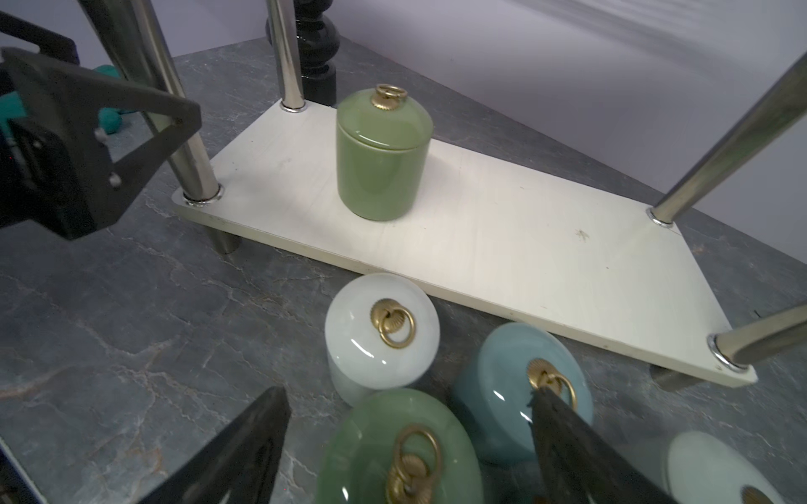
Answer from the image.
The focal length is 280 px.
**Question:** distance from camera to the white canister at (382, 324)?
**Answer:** 7 inches

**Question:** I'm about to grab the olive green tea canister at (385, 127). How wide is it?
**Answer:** 3 inches

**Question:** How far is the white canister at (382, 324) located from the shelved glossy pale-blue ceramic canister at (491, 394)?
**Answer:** 3 inches

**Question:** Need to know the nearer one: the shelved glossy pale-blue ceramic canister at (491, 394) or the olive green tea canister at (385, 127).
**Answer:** the shelved glossy pale-blue ceramic canister

